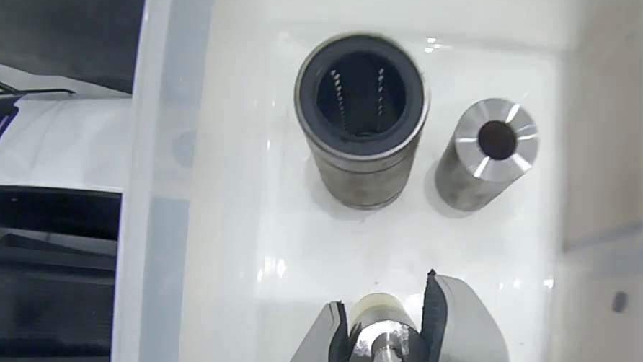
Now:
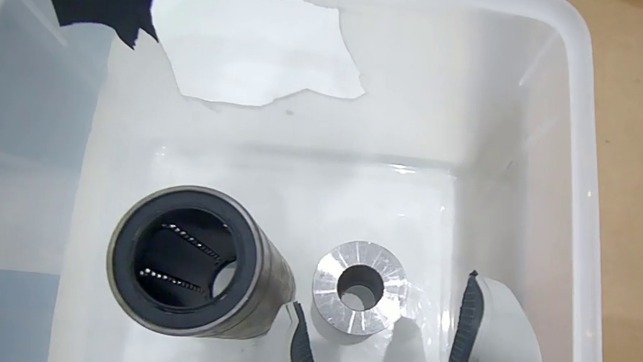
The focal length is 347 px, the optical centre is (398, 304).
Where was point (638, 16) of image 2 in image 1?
out of view
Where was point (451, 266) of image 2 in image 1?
[556, 145]
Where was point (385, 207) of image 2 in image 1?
[491, 90]
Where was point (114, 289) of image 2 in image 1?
[306, 121]
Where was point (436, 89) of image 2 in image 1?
out of view
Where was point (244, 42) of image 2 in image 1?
out of view
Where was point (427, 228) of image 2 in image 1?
[530, 112]
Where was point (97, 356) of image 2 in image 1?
[239, 222]
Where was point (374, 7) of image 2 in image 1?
out of view
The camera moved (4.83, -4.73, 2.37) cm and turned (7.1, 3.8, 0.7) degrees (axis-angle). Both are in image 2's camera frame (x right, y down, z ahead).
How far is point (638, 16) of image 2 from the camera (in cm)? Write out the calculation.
Same point in image 1: out of view, so can't triangulate
Estimated depth ≈ 22.8 cm
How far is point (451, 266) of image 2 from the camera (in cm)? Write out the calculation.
Same point in image 1: (556, 145)
Lens distortion: small
With the camera's turn undone = (556, 145) rotated by (-7.1, -3.8, -0.7) degrees = (521, 196)
Shift in x = 521 − 451 = 70 px
Pixels from centre = 521 − 398 = 123 px
Depth = (focal length × move right − pixels from centre × move ahead) ÷ shift = (347 × 4.83 − 123 × 2.37) ÷ 70 = (1676.01 − 291.51) ÷ 70 = 1384.5 ÷ 70 = 19.8 cm
